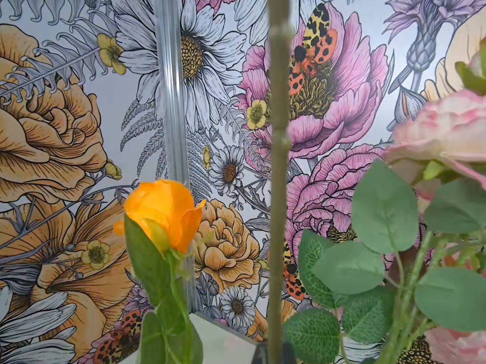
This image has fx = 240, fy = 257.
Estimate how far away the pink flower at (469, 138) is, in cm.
11.3
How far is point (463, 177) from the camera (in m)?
0.124
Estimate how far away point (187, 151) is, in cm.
69.0
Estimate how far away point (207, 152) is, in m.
0.653
